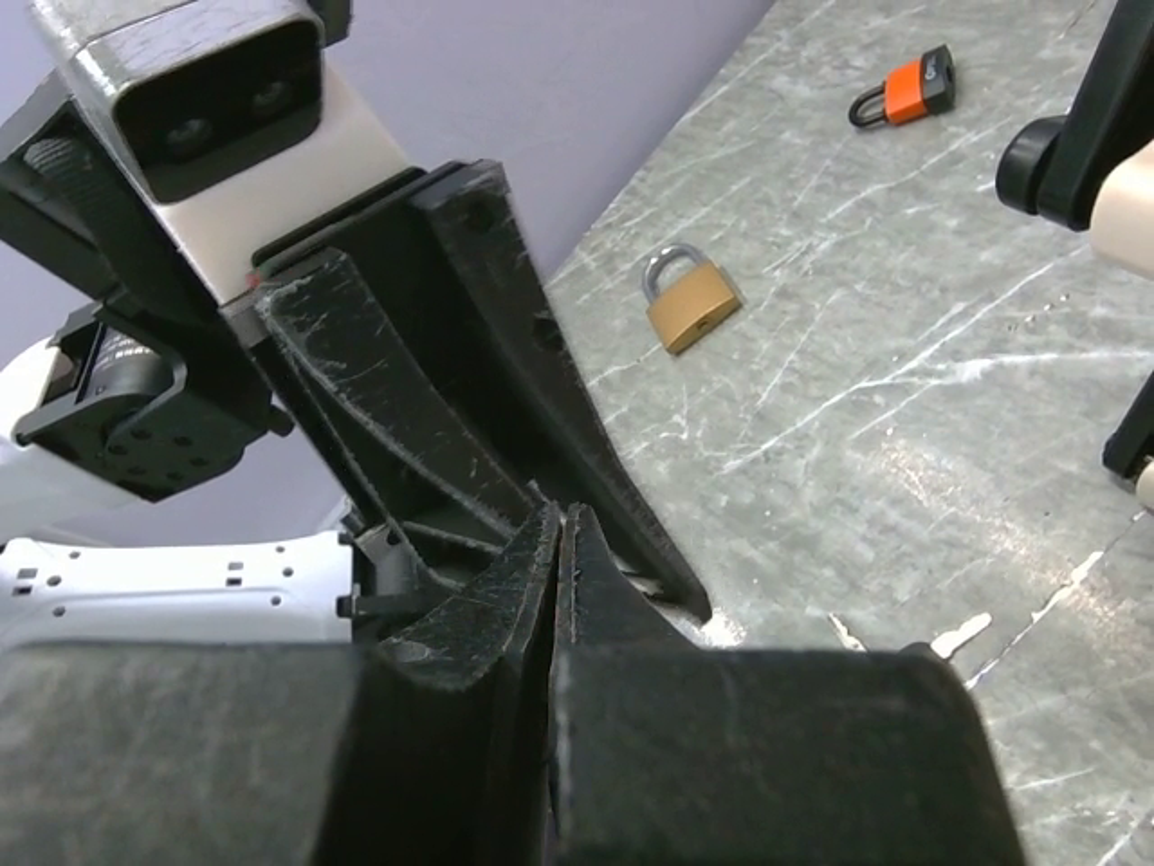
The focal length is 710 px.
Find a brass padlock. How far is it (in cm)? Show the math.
Pixel: (689, 302)
Endpoints: (650, 317), (716, 267)
Span in pixels = √((716 − 650)² + (317 − 267)²) = 83 px
Physical span ≈ 6.4 cm
Distance = focal length × physical span ÷ span in pixels = 710 × 6.4 ÷ 83 = 54.7 cm
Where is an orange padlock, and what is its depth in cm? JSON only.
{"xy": [906, 87], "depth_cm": 50.1}
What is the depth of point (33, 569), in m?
0.385
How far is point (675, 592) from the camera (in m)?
0.178
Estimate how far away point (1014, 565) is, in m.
0.359
